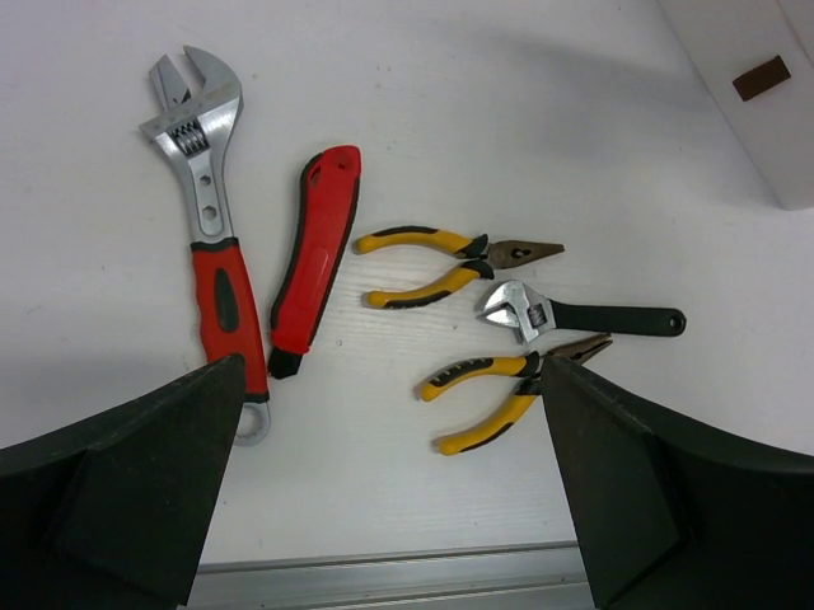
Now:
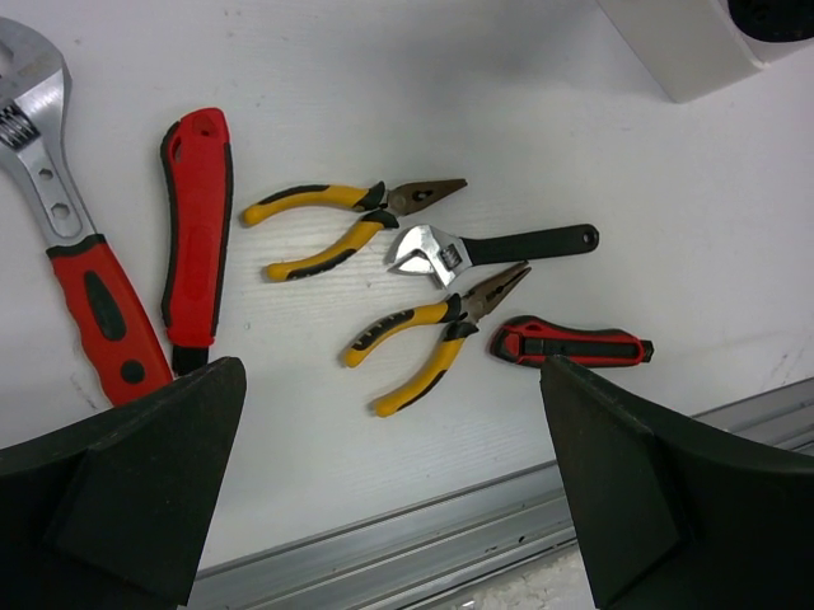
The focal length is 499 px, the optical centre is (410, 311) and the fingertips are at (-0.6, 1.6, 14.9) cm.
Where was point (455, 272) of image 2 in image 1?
[539, 331]
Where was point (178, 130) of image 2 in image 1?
[320, 160]
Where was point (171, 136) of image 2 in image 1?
[312, 164]
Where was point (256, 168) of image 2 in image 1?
[377, 203]
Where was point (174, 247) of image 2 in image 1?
[294, 260]
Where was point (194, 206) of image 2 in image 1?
[318, 227]
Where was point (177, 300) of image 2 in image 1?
[286, 307]
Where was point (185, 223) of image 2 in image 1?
[307, 240]
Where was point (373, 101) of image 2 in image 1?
[491, 161]
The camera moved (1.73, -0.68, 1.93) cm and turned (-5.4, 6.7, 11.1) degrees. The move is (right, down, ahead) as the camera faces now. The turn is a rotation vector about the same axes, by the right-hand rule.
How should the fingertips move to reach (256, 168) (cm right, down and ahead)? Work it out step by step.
Same point in image 1: (377, 203)
Lens distortion: small
Corrected for the turn = (377, 203) rotated by (5.4, -6.7, -11.1) degrees = (291, 165)
Shift in x = 291 - 256 = 35 px
Pixels from centre = 291 - 410 = -119 px
Depth = (focal length × move right - pixels from centre × move ahead) / shift = (499 × 1.73 - (-119) × 1.93) / 35 = (863.27 - (-229.67)) / 35 = 1092.94 / 35 = 31.2 cm
Right of the camera = (x - centre x) × depth / focal length = (256 - 410) × 31.2 / 499 = -9.6 cm
Down from the camera = (y - centre y) × depth / focal length = (168 - 311) × 31.2 / 499 = -8.9 cm
From the fingertips = (right, down, depth) - fingertips = (-9.6, -8.9, 31.2) - (-0.6, 1.6, 14.9) = (-9.0, -10.5, 16.3) cm
Between the fingers? no
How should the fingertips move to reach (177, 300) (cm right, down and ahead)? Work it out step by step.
Same point in image 1: (286, 307)
Lens distortion: small
Corrected for the turn = (286, 307) rotated by (5.4, -6.7, -11.1) degrees = (219, 290)
Shift in x = 219 - 177 = 42 px
Pixels from centre = 219 - 410 = -191 px
Depth = (focal length × move right - pixels from centre × move ahead) / shift = (499 × 1.73 - (-191) × 1.93) / 42 = (863.27 - (-368.63)) / 42 = 1231.9 / 42 = 29.3 cm
Right of the camera = (x - centre x) × depth / focal length = (177 - 410) × 29.3 / 499 = -13.7 cm
Down from the camera = (y - centre y) × depth / focal length = (300 - 311) × 29.3 / 499 = -0.6 cm
From the fingertips = (right, down, depth) - fingertips = (-13.7, -0.6, 29.3) - (-0.6, 1.6, 14.9) = (-13.1, -2.2, 14.4) cm
Between the fingers? no
